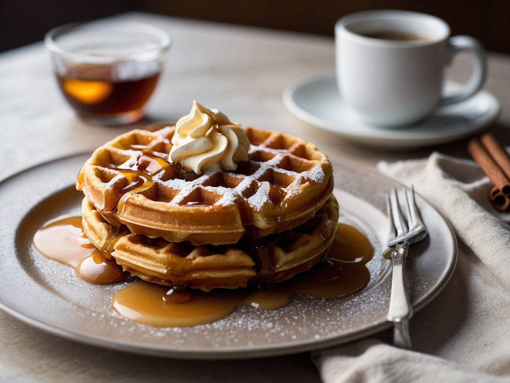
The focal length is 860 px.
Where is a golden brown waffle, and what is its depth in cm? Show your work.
Pixel: (216, 258)
Opposite edges: (97, 247), (328, 250)
Apparent size = √((328 - 97)² + (250 - 247)²) = 231 px
True size ≈ 13.0 cm
Depth = focal length × true size / apparent size = 860 × 13.0 / 231 = 48.4 cm
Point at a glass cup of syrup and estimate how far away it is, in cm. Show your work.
Pixel: (107, 68)
Opposite edges: (52, 64), (160, 71)
Apparent size = √((160 - 52)² + (71 - 64)²) = 108 px
True size ≈ 9.0 cm
Depth = focal length × true size / apparent size = 860 × 9.0 / 108 = 71.7 cm
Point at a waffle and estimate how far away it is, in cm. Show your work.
Pixel: (207, 198)
Opposite edges: (76, 186), (331, 188)
Apparent size = √((331 - 76)² + (188 - 186)²) = 255 px
True size ≈ 14.9 cm
Depth = focal length × true size / apparent size = 860 × 14.9 / 255 = 50.3 cm
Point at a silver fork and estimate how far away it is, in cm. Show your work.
Pixel: (398, 259)
Opposite edges: (400, 347), (404, 187)
Apparent size = √((404 - 400)² + (347 - 187)²) = 160 px
True size ≈ 9.5 cm
Depth = focal length × true size / apparent size = 860 × 9.5 / 160 = 51.1 cm
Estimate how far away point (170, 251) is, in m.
0.483
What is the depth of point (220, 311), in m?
0.468
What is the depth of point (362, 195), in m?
0.591
